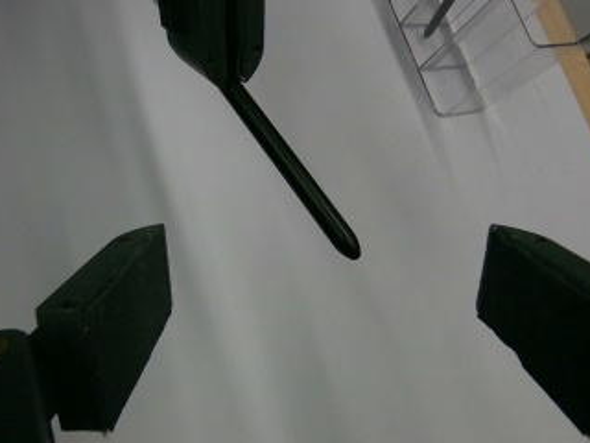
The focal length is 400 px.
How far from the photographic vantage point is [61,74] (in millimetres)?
217

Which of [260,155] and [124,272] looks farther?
[260,155]

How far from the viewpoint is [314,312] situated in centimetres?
23.5

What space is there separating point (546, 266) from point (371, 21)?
295mm

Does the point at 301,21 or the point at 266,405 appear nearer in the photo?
the point at 266,405

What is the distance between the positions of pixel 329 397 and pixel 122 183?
0.539 ft

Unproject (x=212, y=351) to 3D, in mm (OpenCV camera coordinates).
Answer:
(-43, 68, 208)

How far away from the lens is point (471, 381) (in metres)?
0.264

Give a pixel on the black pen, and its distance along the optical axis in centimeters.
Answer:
(290, 170), 13.3 centimeters

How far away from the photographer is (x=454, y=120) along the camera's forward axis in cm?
32.4

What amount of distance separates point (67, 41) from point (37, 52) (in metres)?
0.017

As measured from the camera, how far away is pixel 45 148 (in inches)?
8.03

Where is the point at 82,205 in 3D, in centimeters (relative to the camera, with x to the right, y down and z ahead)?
(-11.0, -0.8, 20.3)

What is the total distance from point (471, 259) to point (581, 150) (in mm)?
189

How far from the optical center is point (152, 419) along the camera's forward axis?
0.189 m

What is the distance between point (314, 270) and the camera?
24.2 cm

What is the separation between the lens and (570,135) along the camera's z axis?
37.7cm

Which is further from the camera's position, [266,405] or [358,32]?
[358,32]
